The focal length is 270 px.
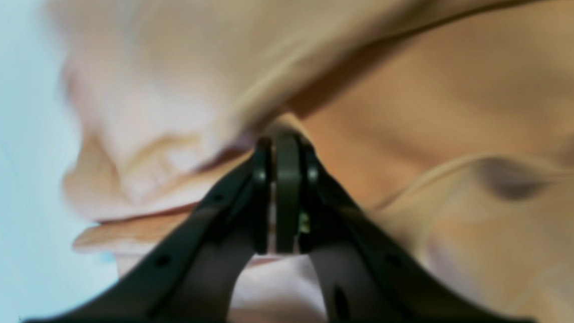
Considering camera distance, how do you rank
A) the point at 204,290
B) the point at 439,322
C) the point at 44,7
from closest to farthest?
the point at 439,322
the point at 204,290
the point at 44,7

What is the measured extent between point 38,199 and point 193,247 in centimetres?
14.5

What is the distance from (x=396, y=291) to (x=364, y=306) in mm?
13

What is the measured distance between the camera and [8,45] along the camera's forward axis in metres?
0.148

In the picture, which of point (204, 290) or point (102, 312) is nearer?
point (102, 312)

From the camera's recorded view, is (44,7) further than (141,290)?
Yes

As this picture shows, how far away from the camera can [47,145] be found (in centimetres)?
14.5

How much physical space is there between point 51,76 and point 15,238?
0.319ft

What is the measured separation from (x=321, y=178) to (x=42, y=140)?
0.155 metres

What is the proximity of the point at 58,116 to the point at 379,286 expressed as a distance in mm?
174

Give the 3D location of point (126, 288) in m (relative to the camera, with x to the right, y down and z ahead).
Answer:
(-0.032, 0.025, 0.052)

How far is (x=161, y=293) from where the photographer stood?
5.2cm

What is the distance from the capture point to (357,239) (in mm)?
68

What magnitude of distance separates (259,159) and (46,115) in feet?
0.441

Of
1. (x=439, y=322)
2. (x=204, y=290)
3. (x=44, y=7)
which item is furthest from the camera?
(x=44, y=7)

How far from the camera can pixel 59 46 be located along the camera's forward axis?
5.53 inches

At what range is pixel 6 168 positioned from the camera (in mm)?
151

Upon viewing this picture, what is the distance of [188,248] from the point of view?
6.4 centimetres

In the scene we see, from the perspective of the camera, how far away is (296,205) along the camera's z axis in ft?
0.296

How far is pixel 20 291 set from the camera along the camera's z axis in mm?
154

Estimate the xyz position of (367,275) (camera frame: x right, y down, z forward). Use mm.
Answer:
(18, 26, 61)

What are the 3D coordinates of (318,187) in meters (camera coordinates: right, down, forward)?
(0.010, 0.008, 0.087)
